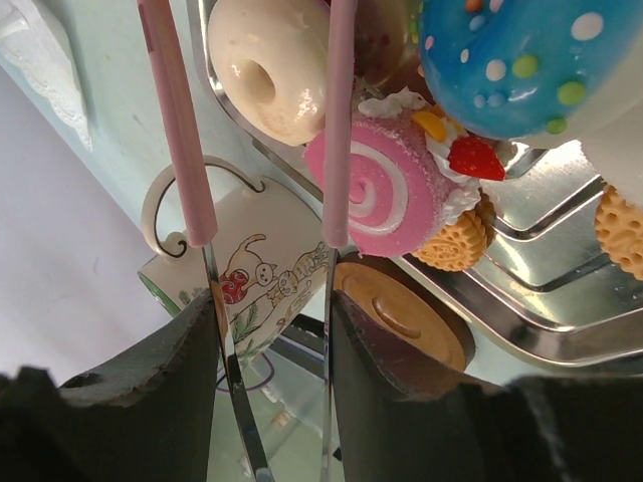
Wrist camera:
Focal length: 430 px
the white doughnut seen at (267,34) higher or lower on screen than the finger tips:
Higher
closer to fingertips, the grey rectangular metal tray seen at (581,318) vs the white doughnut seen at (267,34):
The white doughnut
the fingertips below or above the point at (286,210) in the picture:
Below
